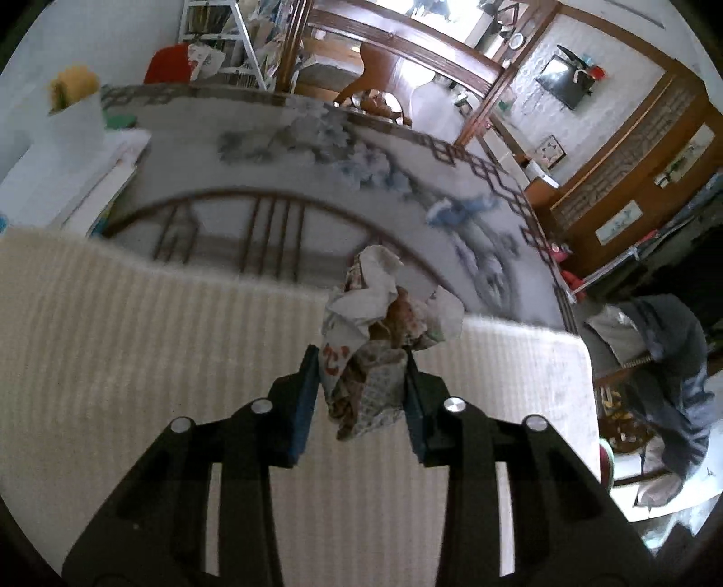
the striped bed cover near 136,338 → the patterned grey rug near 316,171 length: 24 cm
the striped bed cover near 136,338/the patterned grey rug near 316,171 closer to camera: The striped bed cover
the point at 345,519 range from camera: 14 cm
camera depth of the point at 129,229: 18 cm
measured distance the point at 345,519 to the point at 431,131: 272 cm
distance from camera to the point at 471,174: 42 cm
